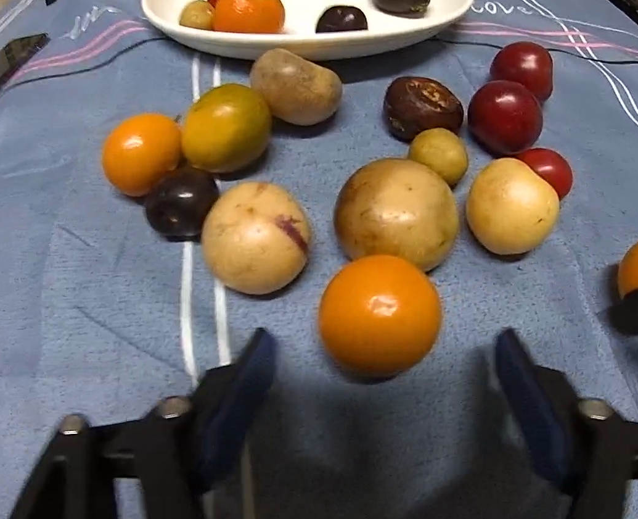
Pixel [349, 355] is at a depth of 106mm.
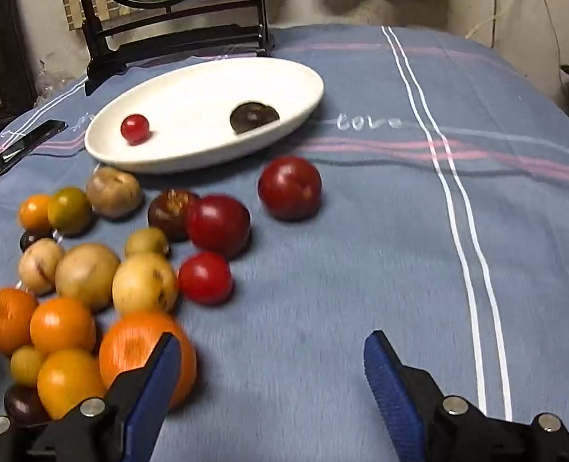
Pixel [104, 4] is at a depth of 973mm.
